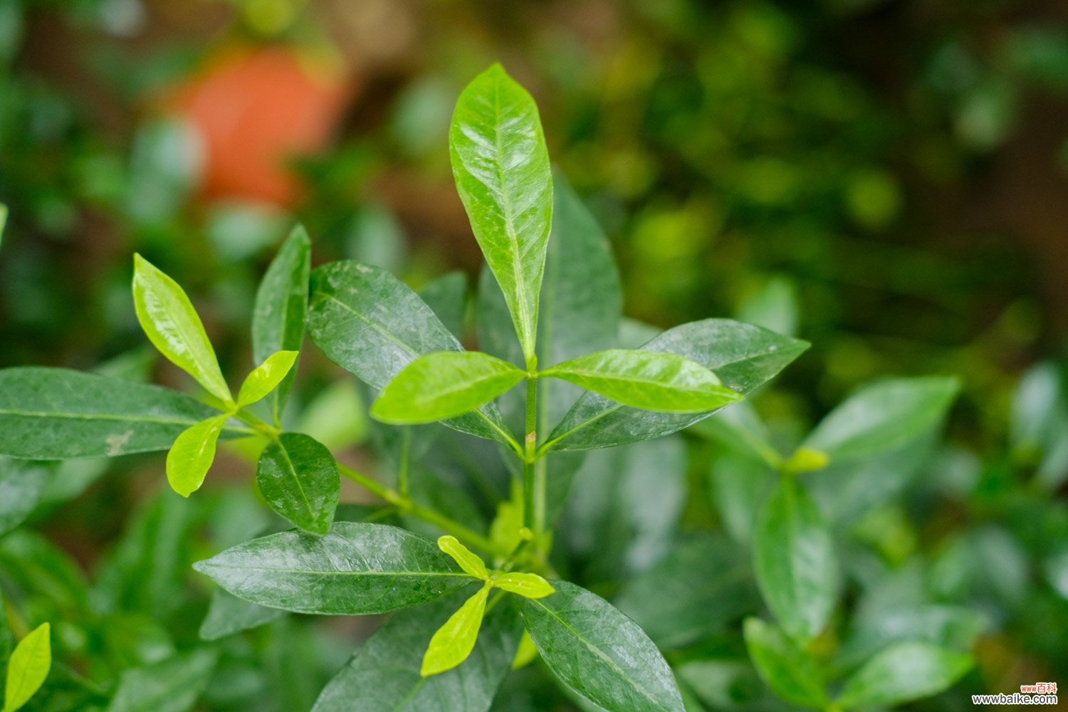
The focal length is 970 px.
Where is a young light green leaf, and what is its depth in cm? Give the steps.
Location: (504, 188)
Edges: (487, 70), (530, 357)
Size in pixels = √((530 − 487)² + (357 − 70)²) = 290 px
Actual size ≈ 5.0 cm
Depth = focal length × actual size ÷ size in pixels = 970 × 5.0 ÷ 290 = 16.7 cm
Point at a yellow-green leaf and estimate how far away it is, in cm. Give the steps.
Location: (175, 327)
Edges: (134, 255), (226, 401)
Size in pixels = √((226 − 134)² + (401 − 255)²) = 173 px
Actual size ≈ 3.2 cm
Depth = focal length × actual size ÷ size in pixels = 970 × 3.2 ÷ 173 = 17.9 cm
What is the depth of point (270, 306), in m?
0.198
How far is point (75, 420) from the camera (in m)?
0.183
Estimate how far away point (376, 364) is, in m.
0.172
